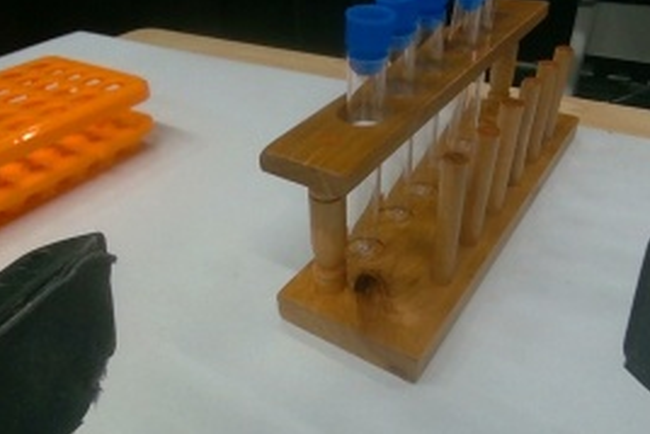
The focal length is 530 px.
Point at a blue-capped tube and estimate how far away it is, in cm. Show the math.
Location: (369, 18)
Opposite edges: (369, 6), (369, 124)
Span in pixels = 124 - 6 = 118 px
Physical span ≈ 4.1 cm
Depth = focal length × physical span / span in pixels = 530 × 4.1 / 118 = 18.4 cm
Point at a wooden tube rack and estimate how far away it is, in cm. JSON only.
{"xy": [377, 304], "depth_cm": 21.8}
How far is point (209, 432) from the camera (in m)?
0.191
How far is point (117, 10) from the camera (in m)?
1.404
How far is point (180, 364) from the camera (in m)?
0.218
